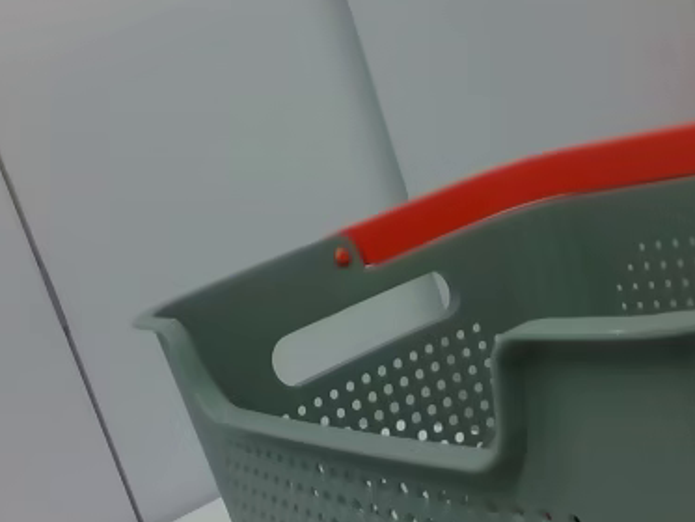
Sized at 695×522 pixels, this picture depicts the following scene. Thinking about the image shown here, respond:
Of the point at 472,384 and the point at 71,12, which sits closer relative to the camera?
the point at 472,384

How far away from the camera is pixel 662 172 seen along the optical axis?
54.4cm

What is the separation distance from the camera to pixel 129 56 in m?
0.847

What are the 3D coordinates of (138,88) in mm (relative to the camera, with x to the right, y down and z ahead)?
(-155, -128, 851)

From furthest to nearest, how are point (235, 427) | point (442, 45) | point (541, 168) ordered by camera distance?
1. point (442, 45)
2. point (541, 168)
3. point (235, 427)

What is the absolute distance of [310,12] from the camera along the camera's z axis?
904 mm

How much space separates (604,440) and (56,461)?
64.6cm

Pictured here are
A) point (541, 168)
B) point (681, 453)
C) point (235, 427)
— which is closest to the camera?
point (681, 453)

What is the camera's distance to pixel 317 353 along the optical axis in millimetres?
924

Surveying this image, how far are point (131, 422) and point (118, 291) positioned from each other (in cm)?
10.0

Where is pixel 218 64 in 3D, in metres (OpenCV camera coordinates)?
(-0.099, -0.151, 0.875)

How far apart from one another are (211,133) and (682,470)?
671 millimetres

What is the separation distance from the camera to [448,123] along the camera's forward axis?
0.828 meters

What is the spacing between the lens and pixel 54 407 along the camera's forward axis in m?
0.832

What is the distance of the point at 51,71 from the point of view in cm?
82.4

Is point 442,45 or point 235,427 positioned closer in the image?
point 235,427

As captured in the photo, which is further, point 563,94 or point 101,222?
point 101,222

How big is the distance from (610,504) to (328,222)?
66.3cm

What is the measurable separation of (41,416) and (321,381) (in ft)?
1.119

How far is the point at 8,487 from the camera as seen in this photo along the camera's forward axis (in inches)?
32.28

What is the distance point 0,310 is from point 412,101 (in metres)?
0.340

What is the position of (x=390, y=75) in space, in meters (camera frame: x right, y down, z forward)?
(0.033, -0.143, 0.878)

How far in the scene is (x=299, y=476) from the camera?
402mm
